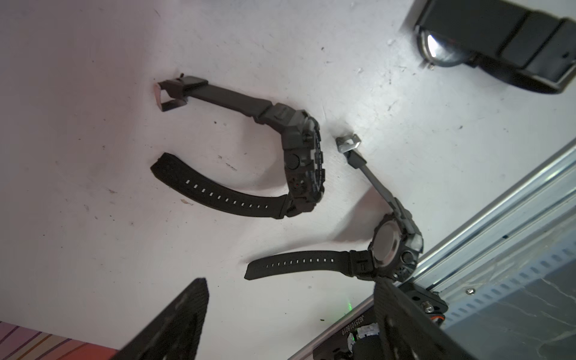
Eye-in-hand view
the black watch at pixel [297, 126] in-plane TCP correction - 0.4 cm to the right and 6.3 cm up
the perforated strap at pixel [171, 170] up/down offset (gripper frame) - 2.5 cm up
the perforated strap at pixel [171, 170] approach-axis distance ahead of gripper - 7.4 cm
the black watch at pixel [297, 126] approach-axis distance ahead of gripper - 4.3 cm
